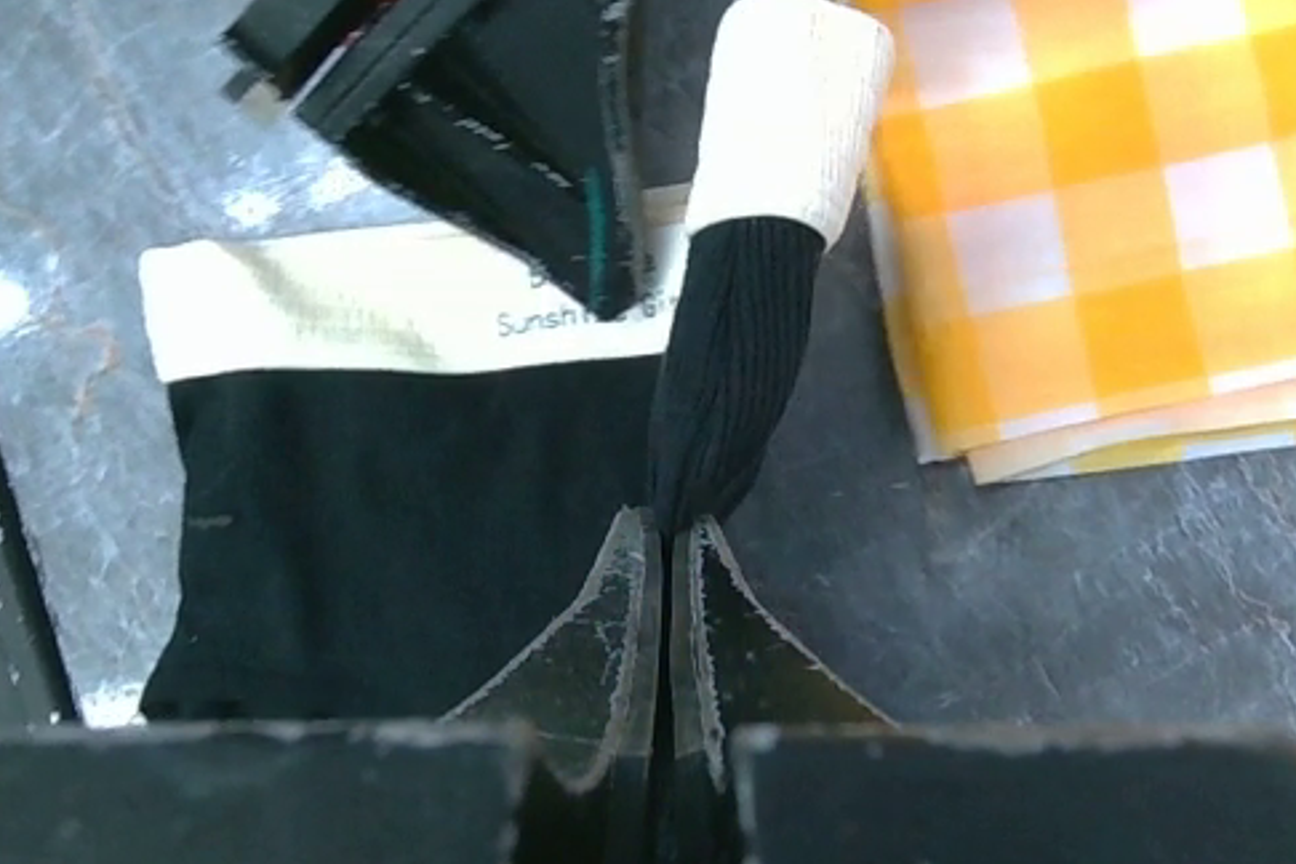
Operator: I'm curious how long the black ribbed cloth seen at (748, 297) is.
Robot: Roughly 4.0 centimeters.
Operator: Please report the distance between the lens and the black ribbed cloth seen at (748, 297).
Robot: Depth: 13.6 centimeters.
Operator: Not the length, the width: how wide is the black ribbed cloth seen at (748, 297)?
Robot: The black ribbed cloth seen at (748, 297): about 1.8 centimeters.
